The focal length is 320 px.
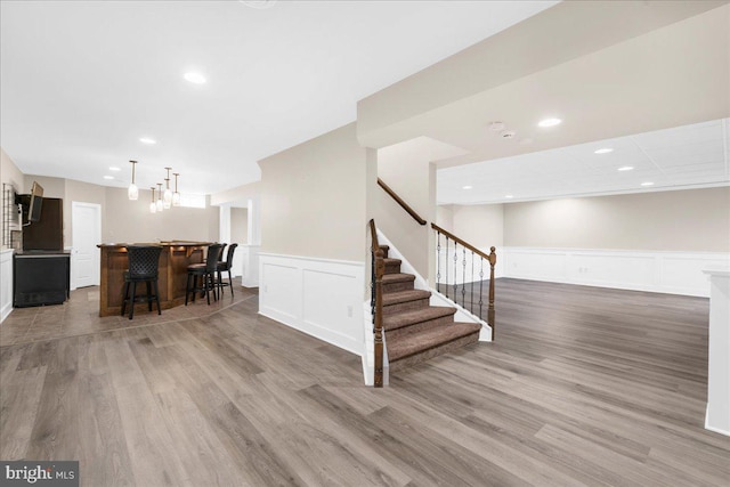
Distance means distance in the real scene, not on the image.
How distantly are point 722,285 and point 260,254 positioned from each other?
5.22m

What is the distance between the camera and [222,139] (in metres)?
4.39

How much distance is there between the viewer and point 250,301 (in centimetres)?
634

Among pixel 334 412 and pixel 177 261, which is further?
pixel 177 261

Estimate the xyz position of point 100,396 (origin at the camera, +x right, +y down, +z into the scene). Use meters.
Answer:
(-2.09, 1.21, 2.52)

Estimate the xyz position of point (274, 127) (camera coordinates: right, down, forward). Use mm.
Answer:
(-1093, -1402, 3834)

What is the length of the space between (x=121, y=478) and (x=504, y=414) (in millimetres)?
2394

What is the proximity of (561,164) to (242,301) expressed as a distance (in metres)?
6.28

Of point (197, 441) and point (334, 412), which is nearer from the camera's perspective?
point (197, 441)

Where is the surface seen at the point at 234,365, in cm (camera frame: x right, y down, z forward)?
(-130, 121, 316)

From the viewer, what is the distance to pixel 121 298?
5.23 metres

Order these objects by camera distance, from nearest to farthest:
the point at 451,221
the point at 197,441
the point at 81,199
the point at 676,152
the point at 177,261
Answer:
1. the point at 197,441
2. the point at 676,152
3. the point at 177,261
4. the point at 81,199
5. the point at 451,221

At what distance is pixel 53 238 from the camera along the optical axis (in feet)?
21.2

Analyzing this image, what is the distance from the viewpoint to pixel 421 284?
436cm

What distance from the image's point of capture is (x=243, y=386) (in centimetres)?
273

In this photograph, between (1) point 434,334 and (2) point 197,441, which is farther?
(1) point 434,334

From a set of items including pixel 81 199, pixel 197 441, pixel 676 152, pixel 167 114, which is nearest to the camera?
pixel 197 441

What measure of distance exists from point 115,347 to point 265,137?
3.08m

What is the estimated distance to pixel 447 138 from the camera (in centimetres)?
321

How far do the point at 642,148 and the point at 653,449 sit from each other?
154 inches

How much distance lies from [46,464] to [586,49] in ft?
12.3

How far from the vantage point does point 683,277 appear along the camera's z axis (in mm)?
7570

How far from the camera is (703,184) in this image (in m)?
6.71
